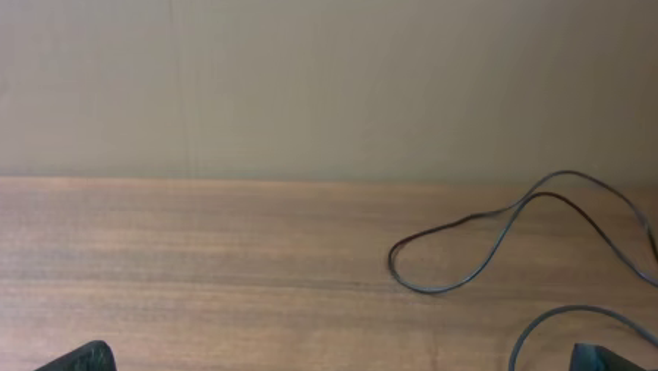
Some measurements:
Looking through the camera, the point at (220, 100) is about 61.9 centimeters away.
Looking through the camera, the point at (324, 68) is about 59.6 centimeters away.
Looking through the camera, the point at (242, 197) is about 59.9 centimeters away.
